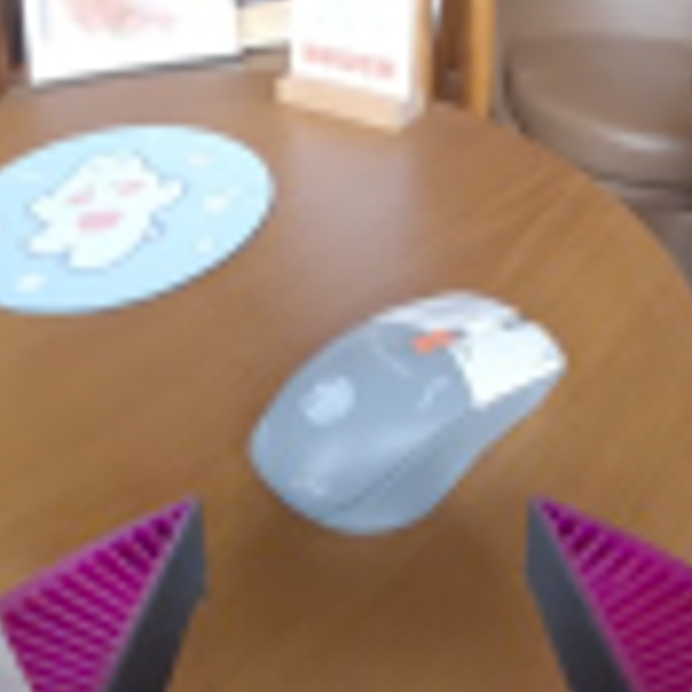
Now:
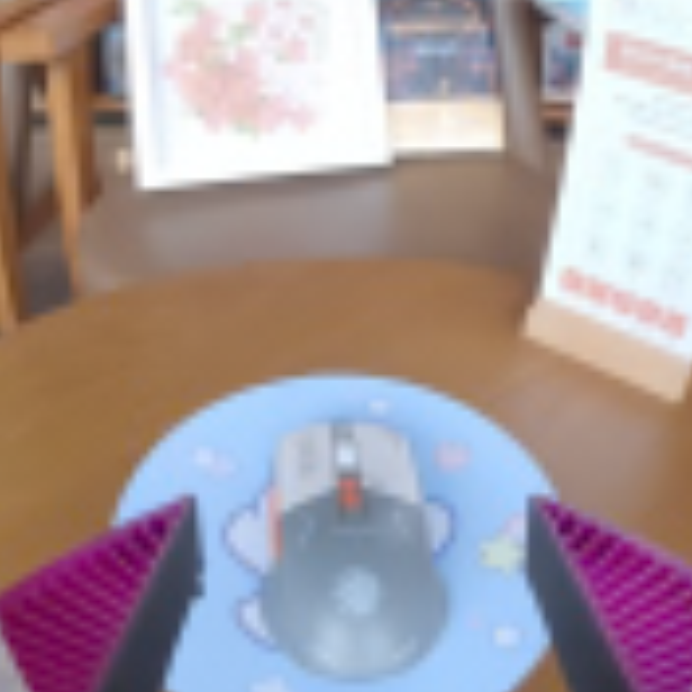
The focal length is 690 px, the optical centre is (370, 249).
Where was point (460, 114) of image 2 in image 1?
[301, 11]
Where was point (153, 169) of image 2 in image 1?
[43, 66]
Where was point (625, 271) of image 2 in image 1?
[343, 34]
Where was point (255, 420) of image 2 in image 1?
[67, 155]
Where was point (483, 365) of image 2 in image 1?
[242, 117]
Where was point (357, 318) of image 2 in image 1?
[158, 103]
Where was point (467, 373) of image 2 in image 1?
[228, 121]
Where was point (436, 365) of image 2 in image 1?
[206, 119]
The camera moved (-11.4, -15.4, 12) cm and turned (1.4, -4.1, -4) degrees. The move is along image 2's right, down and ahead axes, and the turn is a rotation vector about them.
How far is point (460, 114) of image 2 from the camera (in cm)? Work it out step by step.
In image 1: (301, 11)
Lens distortion: too large to triangulate
Estimated depth ≈ 82.4 cm
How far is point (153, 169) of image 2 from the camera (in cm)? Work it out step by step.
In image 1: (43, 66)
Lens distortion: too large to triangulate
Estimated depth ≈ 69.9 cm
